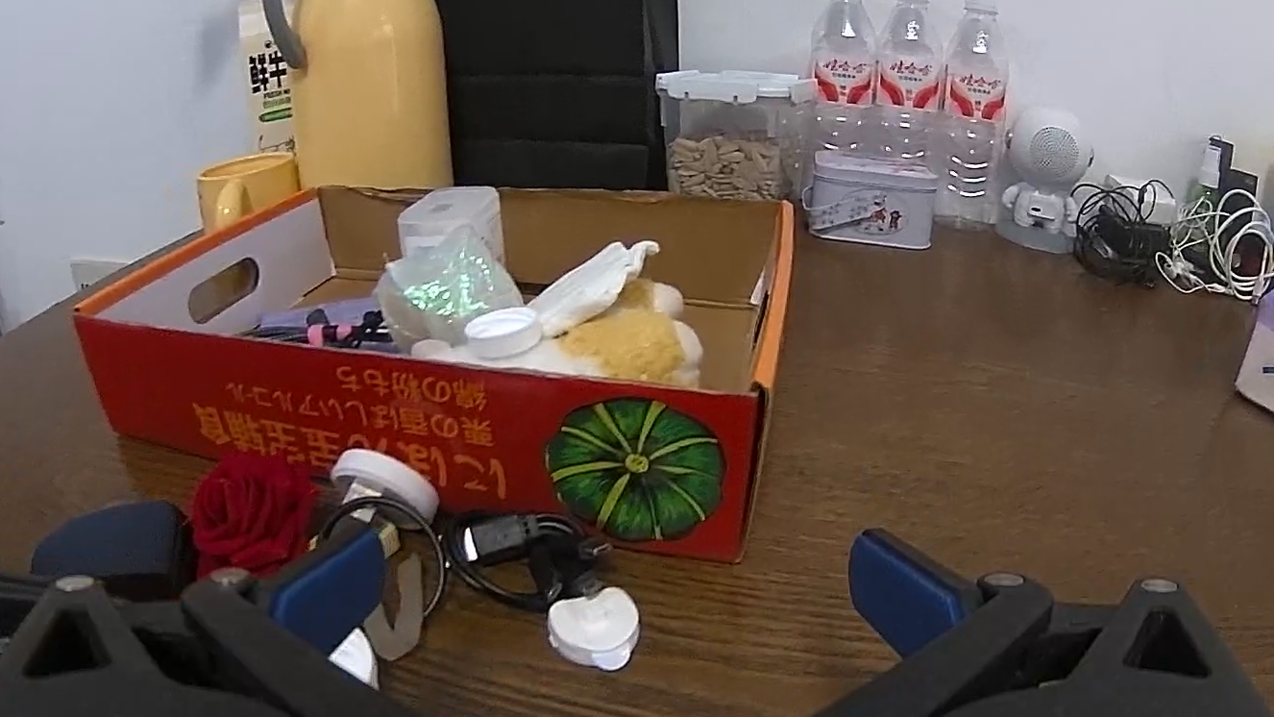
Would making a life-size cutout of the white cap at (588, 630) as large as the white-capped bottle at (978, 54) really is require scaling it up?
Yes.
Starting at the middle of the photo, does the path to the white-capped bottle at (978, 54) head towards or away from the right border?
Towards.
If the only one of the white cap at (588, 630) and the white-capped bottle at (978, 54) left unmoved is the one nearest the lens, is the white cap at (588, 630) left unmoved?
Yes.
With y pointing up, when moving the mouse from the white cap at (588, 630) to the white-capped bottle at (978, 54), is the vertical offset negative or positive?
Positive.
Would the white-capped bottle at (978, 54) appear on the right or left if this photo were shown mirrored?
Left.
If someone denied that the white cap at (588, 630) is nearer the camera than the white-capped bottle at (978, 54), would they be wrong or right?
Wrong.
